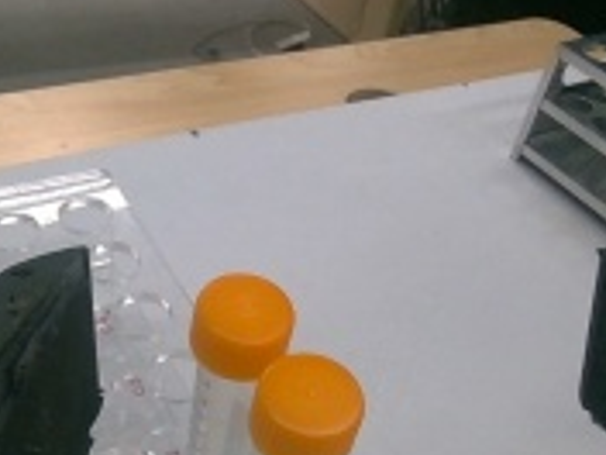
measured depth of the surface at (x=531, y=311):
13.8 inches.
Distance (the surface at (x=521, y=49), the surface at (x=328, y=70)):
6.9 inches.
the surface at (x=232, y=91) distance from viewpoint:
19.7 inches.
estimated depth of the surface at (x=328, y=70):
21.4 inches.
